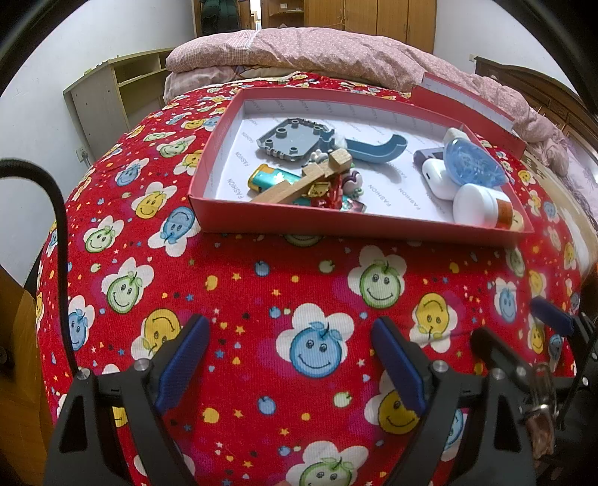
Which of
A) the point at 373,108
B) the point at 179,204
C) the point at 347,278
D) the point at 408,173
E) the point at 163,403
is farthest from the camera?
the point at 373,108

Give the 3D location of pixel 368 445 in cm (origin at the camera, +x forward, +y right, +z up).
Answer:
(8.0, 4.0, -9.5)

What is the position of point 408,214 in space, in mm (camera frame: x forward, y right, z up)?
(153, 89, 31)

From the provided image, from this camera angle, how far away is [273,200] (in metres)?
0.132

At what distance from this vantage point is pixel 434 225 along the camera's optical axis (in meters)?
0.116

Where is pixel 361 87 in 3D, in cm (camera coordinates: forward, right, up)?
(41.7, 17.2, 40.0)

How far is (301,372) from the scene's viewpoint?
103mm

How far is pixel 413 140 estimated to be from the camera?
212 mm

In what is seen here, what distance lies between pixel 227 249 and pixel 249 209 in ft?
0.111

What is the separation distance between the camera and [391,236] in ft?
0.444

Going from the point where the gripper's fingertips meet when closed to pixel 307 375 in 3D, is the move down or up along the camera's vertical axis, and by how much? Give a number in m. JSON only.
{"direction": "down", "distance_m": 0.025}

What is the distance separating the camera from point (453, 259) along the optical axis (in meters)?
0.137

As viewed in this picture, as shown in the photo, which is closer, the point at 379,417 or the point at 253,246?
the point at 379,417

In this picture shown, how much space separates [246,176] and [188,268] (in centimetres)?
8.3

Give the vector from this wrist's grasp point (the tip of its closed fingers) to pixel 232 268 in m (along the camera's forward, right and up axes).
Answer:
(0.000, -0.033, 0.027)

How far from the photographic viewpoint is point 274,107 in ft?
0.710

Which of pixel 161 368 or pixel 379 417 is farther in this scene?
pixel 379 417

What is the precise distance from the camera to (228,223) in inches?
5.15

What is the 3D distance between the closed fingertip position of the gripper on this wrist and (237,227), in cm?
6.0

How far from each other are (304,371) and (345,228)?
3.19 inches

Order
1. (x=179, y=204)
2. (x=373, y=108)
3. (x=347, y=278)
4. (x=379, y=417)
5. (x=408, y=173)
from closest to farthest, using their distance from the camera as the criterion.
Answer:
1. (x=379, y=417)
2. (x=347, y=278)
3. (x=179, y=204)
4. (x=408, y=173)
5. (x=373, y=108)

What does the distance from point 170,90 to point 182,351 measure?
0.875 meters

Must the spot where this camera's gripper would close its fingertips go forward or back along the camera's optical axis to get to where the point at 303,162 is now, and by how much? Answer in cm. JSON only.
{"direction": "forward", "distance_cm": 4.5}

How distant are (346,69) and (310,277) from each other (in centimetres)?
72.7

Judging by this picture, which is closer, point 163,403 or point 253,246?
point 163,403

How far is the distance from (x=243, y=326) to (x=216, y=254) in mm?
48

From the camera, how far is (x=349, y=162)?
0.136m
